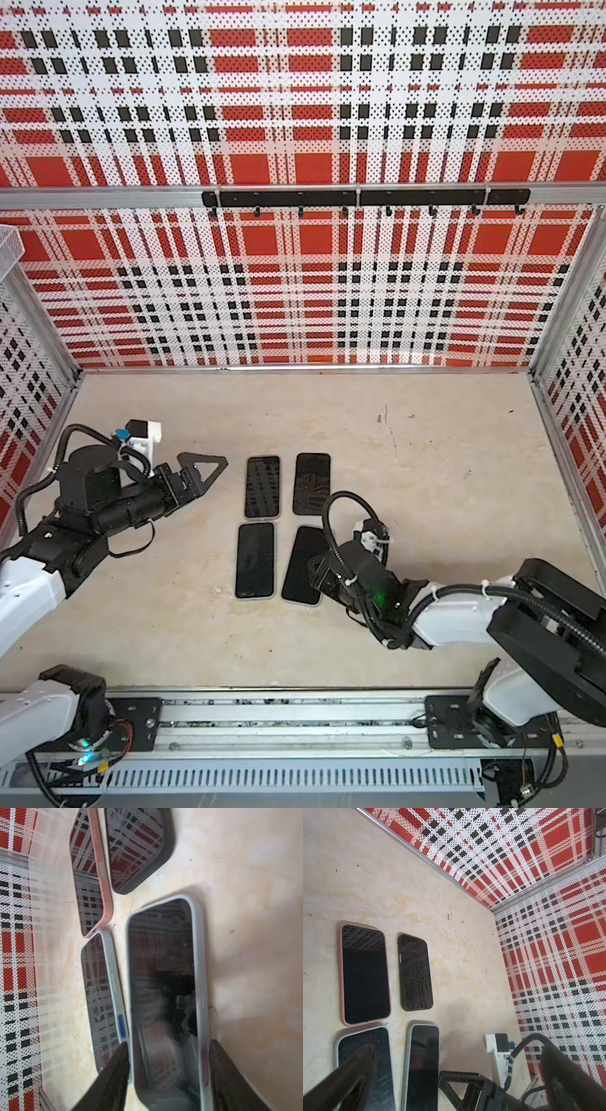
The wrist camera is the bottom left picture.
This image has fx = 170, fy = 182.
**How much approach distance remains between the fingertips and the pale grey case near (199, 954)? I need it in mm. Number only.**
28

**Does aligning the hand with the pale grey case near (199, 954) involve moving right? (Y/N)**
Y

